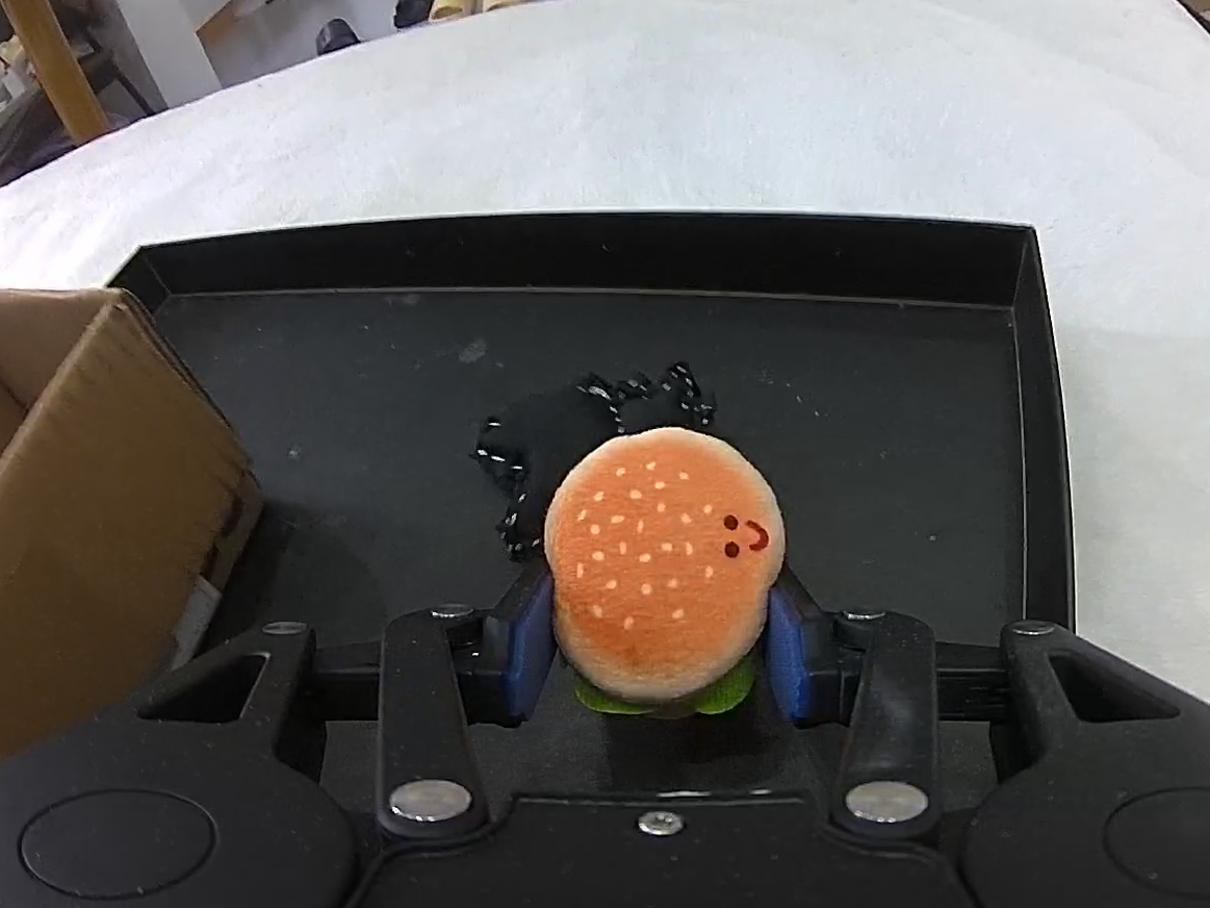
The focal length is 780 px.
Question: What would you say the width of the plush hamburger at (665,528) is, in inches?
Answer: 1.3 inches

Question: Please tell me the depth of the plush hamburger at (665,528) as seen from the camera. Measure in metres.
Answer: It's about 0.114 metres away.

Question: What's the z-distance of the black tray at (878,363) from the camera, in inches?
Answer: About 8.4 inches from the camera.

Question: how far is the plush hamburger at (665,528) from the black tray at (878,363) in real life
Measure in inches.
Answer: It comes to 4.7 inches.

